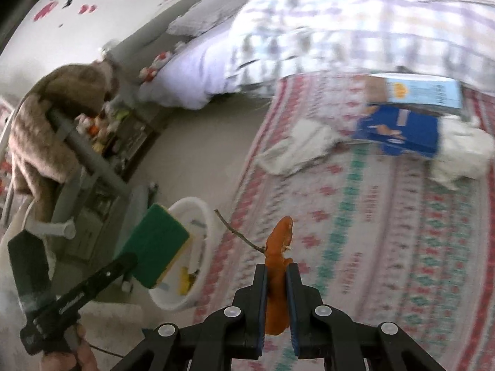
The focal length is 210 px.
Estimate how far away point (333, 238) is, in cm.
19.8
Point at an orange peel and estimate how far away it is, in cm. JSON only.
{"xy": [278, 249], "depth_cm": 12.6}
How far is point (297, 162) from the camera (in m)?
0.238
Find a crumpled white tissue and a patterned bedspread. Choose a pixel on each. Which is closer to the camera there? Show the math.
Crumpled white tissue: at (300, 145), depth ≈ 24.3 cm
Patterned bedspread: at (398, 249), depth ≈ 16.6 cm
Compare the depths: 16.6 < 24.3
Closer: patterned bedspread
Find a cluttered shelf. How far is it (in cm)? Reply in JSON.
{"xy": [112, 124], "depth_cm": 107.5}
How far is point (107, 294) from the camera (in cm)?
88.3
